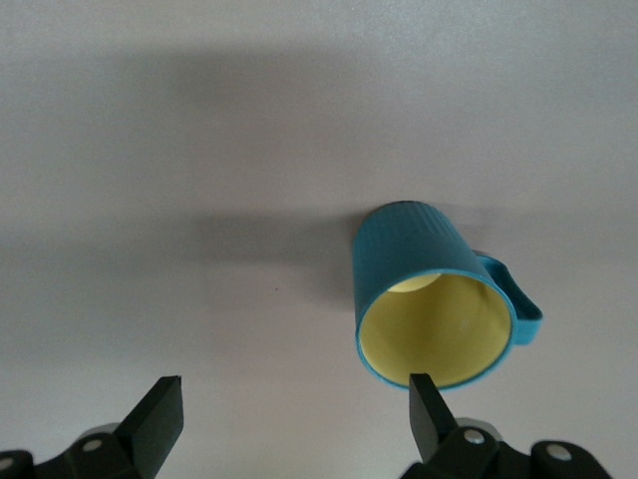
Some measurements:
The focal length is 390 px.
range to the cup at 431,299 from gripper tips = 14.4 centimetres
